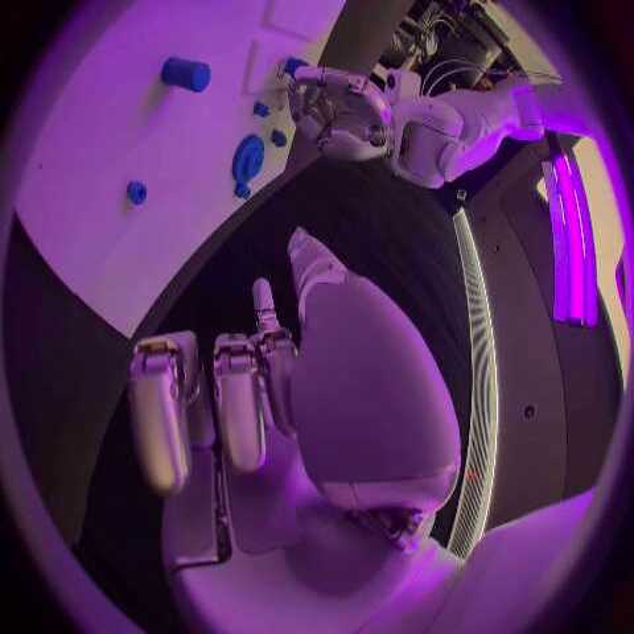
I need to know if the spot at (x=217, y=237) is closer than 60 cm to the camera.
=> Yes.
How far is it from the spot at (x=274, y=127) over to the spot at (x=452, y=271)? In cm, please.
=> Close to 179.5 cm.
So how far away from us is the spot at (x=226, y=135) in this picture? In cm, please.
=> 15.0 cm or so.
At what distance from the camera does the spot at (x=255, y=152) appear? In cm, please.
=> Depth: 20.3 cm.
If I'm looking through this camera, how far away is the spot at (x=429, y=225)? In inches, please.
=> Roughly 55.3 in.
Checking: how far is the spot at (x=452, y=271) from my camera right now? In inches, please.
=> About 53.2 in from the camera.
